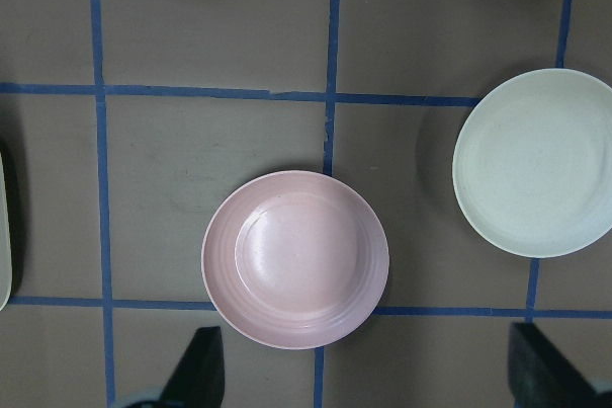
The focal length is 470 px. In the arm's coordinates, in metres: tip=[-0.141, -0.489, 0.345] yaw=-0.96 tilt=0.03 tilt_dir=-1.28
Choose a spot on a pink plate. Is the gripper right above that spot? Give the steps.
Pink plate: at (295, 253)
Spot straight below the gripper: (330, 181)
Gap right in the image: about -0.040 m
Gap up in the image: about -0.083 m
Image right, in the arm's axes = (cos(yaw), sin(yaw)) = (cos(-0.96), sin(-0.96)) = (0.574, -0.819)
Image up, in the arm's axes = (-sin(yaw), cos(yaw)) = (0.819, 0.574)
Move = gap right * image right + gap up * image up = -0.040 * (0.574, -0.819) + (-0.083) * (0.819, 0.574) = (-0.091, -0.015) m
Goal = tip + move = (-0.141, -0.489) + (-0.091, -0.015) = (-0.232, -0.504) m
Length of the move = sqrt((-0.091)^2 + (-0.015)^2) = 0.092 m
Lined up (within 0.02 m)? 0.092 >= 0.02, so no
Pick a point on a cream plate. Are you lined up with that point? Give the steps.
Cream plate: at (549, 157)
Spot straight below the gripper: (330, 181)
Gap right in the image: about 0.241 m
Gap up in the image: about 0.019 m
Image right, in the arm's axes = (cos(yaw), sin(yaw)) = (cos(-0.96), sin(-0.96)) = (0.574, -0.819)
Image up, in the arm's axes = (-sin(yaw), cos(yaw)) = (0.819, 0.574)
Move = gap right * image right + gap up * image up = 0.241 * (0.574, -0.819) + 0.019 * (0.819, 0.574) = (0.154, -0.186) m
Goal = tip + move = (-0.141, -0.489) + (0.154, -0.186) = (0.013, -0.675) m
Length of the move = sqrt(0.154^2 + (-0.186)^2) = 0.241 m
Lined up (within 0.02 m)? 0.241 >= 0.02, so no
